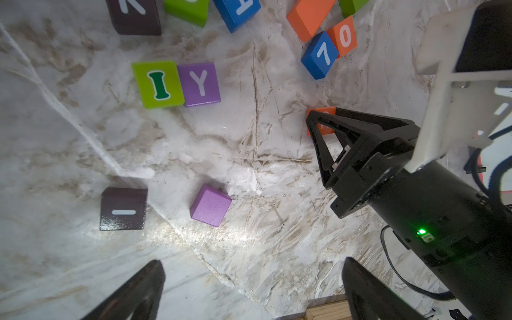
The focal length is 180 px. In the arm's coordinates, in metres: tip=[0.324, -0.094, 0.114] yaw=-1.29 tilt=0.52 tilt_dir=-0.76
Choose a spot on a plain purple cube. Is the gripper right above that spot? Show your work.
Plain purple cube: at (210, 206)
Going straight down, the gripper lands at: (213, 204)
Gap right in the picture ≈ -0.002 m
Gap up in the picture ≈ 0.000 m
Picture right, in the arm's axes = (cos(yaw), sin(yaw)) = (cos(-1.29), sin(-1.29)) = (0.277, -0.961)
Picture up, in the arm's axes = (-sin(yaw), cos(yaw)) = (0.961, 0.277)
Move = gap right * picture right + gap up * picture up = -0.002 * (0.277, -0.961) + 0.000 * (0.961, 0.277) = (-0.001, 0.002) m
Target = tip + move = (0.324, -0.094) + (-0.001, 0.002) = (0.323, -0.092) m
Distance to move = sqrt((-0.001)^2 + 0.002^2) = 0.002 m
Lined up (within 0.02 m)? 0.002 < 0.02, so yes
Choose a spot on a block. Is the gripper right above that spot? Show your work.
Block: at (157, 77)
Going straight down, the gripper lands at: (213, 204)
Gap right in the picture ≈ -0.036 m
Gap up in the picture ≈ 0.101 m
Picture right, in the arm's axes = (cos(yaw), sin(yaw)) = (cos(-1.29), sin(-1.29)) = (0.277, -0.961)
Picture up, in the arm's axes = (-sin(yaw), cos(yaw)) = (0.961, 0.277)
Move = gap right * picture right + gap up * picture up = -0.036 * (0.277, -0.961) + 0.101 * (0.961, 0.277) = (0.087, 0.063) m
Target = tip + move = (0.324, -0.094) + (0.087, 0.063) = (0.411, -0.031) m
Distance to move = sqrt(0.087^2 + 0.063^2) = 0.107 m
Lined up (within 0.02 m)? 0.107 >= 0.02, so no
